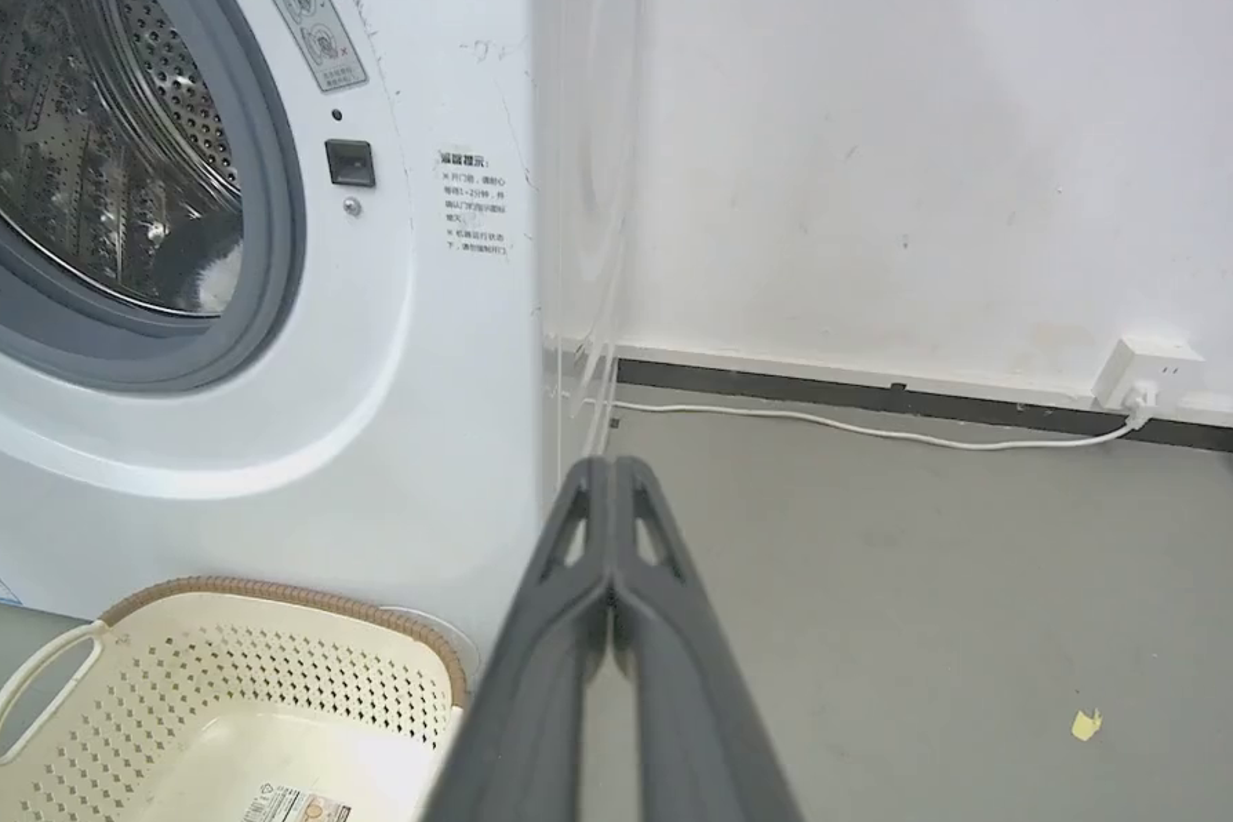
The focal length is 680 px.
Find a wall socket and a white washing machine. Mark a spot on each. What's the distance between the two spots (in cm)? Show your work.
Wall socket: at (1152, 359), depth ≈ 83.0 cm
White washing machine: at (177, 200), depth ≈ 58.2 cm
Gap in the image plane ≈ 107.4 cm
Depth gap = 83.0 − 58.2 = 24.8 cm
Distance = √(gap in the image plane² + depth gap²) = √(107.4² + 24.8²) = 110.2 cm
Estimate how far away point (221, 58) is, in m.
0.307
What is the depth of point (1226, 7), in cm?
63.4
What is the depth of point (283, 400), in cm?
43.8
